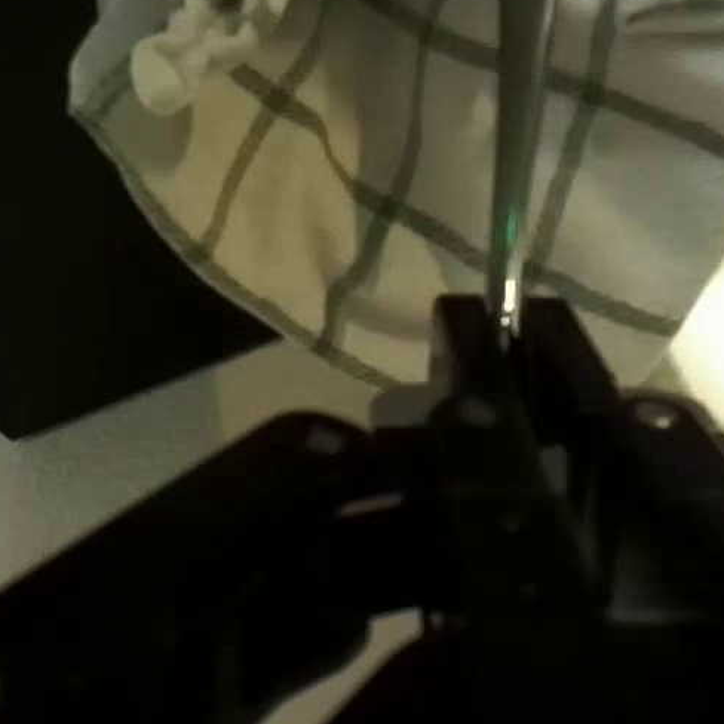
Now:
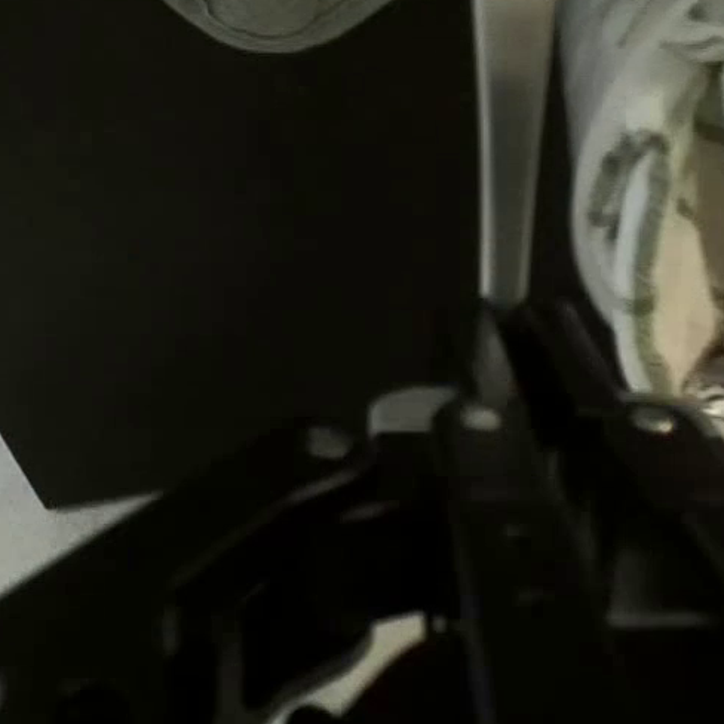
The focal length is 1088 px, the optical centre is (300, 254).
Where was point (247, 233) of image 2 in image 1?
[59, 161]
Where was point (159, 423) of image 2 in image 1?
[69, 348]
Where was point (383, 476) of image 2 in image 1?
on the gripper
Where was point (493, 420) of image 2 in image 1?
on the gripper
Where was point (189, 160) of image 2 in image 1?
out of view
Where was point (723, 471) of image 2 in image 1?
on the gripper
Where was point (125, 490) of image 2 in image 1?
[69, 411]
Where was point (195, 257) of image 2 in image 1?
[23, 193]
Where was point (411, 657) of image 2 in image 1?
on the gripper
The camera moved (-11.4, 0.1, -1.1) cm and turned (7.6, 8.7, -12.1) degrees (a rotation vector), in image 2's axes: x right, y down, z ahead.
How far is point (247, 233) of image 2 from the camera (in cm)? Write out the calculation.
Same point in image 1: (59, 161)
Lens distortion: small
Without the rotation = (59, 161) rotated by (-7.6, -8.7, 12.1) degrees = (-108, 236)
Disparity in x = -108 - 247 = -355 px
Pixels from centre = -108 - 300 = -408 px
Depth = (focal length * move right - pixels from centre * move ahead) / disparity = (1088 * (-11.4) - (-408) * (-1.1)) / (-355) = (-12403.2 - 448.8) / (-355) = -12852 / (-355) = 36.2 cm
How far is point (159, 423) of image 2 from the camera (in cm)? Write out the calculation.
Same point in image 1: (69, 348)
Lens distortion: small
Without the rotation = (69, 348) rotated by (-7.6, -8.7, 12.1) degrees = (-147, 431)
Disparity in x = -147 - 159 = -306 px
Pixels from centre = -147 - 300 = -447 px
Depth = (focal length * move right - pixels from centre * move ahead) / disparity = (1088 * (-11.4) - (-447) * (-1.1)) / (-306) = (-12403.2 - 491.7) / (-306) = -12894.9 / (-306) = 42.1 cm
